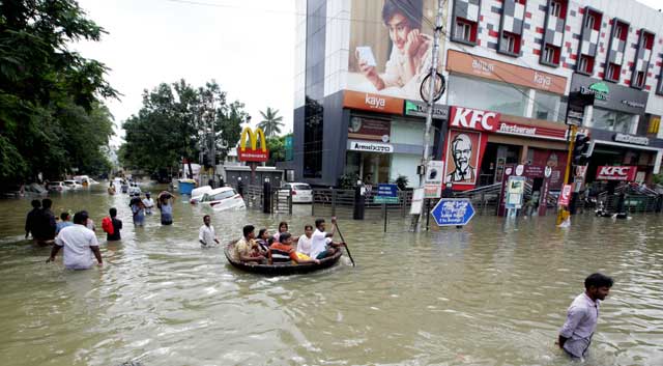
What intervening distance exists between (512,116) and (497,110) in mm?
1261

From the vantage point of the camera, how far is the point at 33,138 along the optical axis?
38.0ft

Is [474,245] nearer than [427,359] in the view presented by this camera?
No

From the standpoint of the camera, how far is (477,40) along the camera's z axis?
22.0 metres

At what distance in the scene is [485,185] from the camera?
25531 mm

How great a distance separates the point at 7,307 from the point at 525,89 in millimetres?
30957

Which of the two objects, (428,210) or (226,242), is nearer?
(226,242)

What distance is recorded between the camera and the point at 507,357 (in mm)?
4074

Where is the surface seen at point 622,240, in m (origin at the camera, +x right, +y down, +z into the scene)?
(12.42, 2.43, 12.48)

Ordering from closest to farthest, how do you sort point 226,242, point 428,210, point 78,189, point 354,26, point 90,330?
point 90,330
point 226,242
point 428,210
point 354,26
point 78,189

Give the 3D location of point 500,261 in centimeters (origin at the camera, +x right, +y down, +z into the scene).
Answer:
(507, 236, 875)

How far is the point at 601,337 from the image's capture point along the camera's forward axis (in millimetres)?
4637

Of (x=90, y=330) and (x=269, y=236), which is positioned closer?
(x=90, y=330)

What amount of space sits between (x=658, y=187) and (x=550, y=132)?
40.2 feet

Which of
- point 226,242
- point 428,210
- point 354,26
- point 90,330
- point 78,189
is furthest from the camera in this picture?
point 78,189

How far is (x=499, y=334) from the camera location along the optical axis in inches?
183

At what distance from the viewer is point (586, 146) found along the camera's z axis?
1438cm

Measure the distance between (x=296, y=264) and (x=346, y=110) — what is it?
14.1 m

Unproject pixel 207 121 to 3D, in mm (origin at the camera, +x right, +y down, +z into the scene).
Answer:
(-14498, -7158, 34219)

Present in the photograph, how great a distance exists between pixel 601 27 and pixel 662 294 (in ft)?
98.6

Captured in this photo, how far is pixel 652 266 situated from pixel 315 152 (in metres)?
18.2

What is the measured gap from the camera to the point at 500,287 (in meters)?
6.67

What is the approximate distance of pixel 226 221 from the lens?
14.5 m
